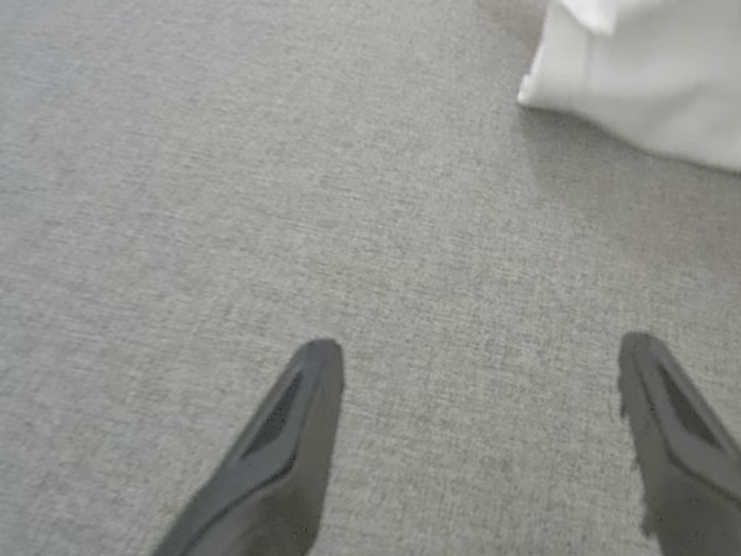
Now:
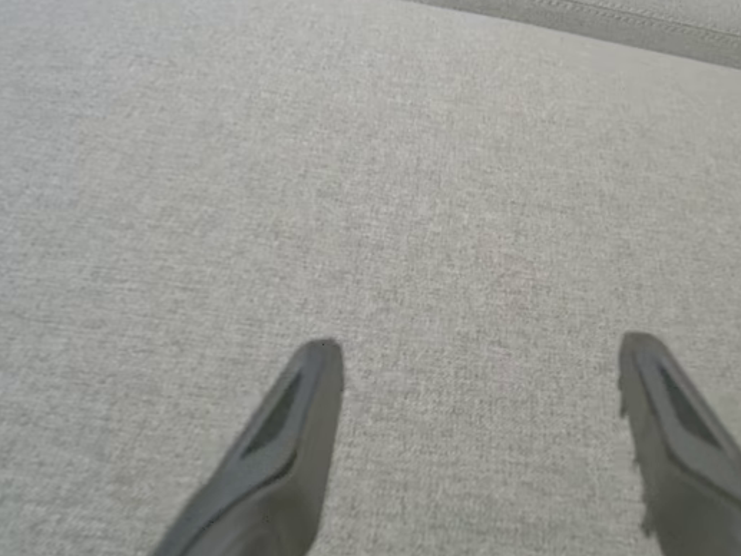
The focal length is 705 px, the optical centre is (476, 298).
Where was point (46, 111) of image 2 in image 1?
[259, 40]
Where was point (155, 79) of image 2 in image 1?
[352, 18]
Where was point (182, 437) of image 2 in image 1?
[406, 327]
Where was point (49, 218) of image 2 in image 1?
[273, 131]
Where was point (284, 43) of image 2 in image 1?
out of view
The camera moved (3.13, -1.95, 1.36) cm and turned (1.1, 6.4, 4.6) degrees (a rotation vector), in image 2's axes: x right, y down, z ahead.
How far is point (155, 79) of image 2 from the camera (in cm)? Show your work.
In image 1: (352, 18)
Lens distortion: small
With the camera's turn undone = (352, 18) rotated by (-1.1, -6.4, -4.6) degrees = (248, 40)
Parallax in x = 248 - 155 = 93 px
Pixels from centre = 248 - 476 = -228 px
Depth = (focal length · move right - pixels from centre · move ahead) / parallax = (705 · 3.13 - (-228) · 1.36) / 93 = (2206.65 - (-310.08)) / 93 = 2516.73 / 93 = 27.1 cm
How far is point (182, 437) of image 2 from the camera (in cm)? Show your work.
In image 1: (406, 327)
Lens distortion: small
With the camera's turn undone = (406, 327) rotated by (-1.1, -6.4, -4.6) degrees = (328, 350)
Parallax in x = 328 - 182 = 146 px
Pixels from centre = 328 - 476 = -148 px
Depth = (focal length · move right - pixels from centre · move ahead) / parallax = (705 · 3.13 - (-148) · 1.36) / 146 = (2206.65 - (-201.28)) / 146 = 2407.93 / 146 = 16.5 cm
